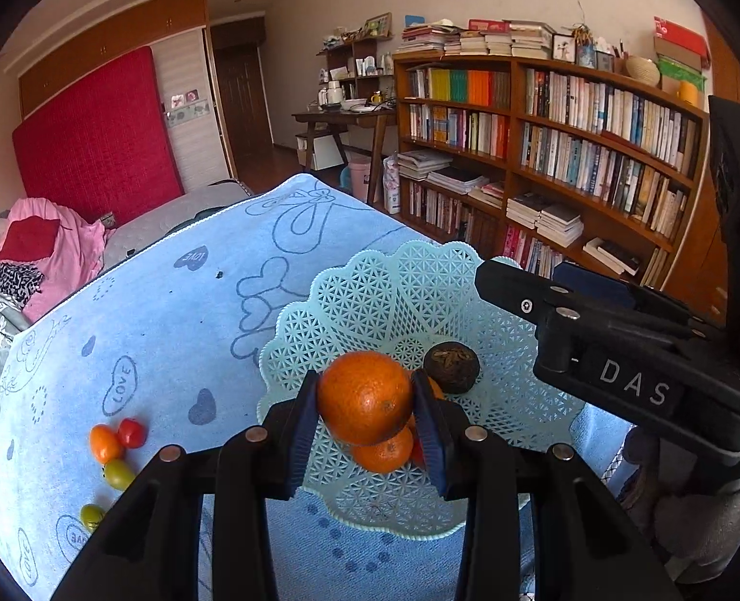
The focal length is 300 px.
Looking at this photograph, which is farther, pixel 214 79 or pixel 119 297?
pixel 214 79

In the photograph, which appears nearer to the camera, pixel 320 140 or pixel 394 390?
pixel 394 390

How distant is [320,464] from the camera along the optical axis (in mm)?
159

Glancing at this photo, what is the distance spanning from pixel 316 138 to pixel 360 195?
2.910 ft

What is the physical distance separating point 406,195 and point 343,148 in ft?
3.838

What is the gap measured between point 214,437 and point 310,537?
111 mm

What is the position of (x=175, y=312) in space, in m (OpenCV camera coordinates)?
(-0.240, 0.015, 0.311)

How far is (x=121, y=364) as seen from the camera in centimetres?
25.0

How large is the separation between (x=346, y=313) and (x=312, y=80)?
142.53 inches

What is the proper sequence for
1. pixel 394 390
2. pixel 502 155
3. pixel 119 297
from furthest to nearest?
1. pixel 502 155
2. pixel 119 297
3. pixel 394 390

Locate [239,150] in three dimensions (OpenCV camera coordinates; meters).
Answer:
(-2.264, -2.622, 4.359)

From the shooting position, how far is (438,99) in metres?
1.341

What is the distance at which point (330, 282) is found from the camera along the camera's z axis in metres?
0.239

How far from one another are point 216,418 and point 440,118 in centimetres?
170.5

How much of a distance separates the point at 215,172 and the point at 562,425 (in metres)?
3.552

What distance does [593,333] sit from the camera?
61 millimetres

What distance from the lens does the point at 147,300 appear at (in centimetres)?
33.3

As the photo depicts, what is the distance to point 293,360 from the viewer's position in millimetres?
212

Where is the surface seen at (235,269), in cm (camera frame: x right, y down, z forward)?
(-17.6, -4.0, 36.1)

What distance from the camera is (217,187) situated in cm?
183.9

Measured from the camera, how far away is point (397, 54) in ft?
4.125

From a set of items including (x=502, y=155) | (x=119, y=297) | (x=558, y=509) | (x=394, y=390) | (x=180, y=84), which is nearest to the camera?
(x=558, y=509)

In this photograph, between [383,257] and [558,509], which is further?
[383,257]
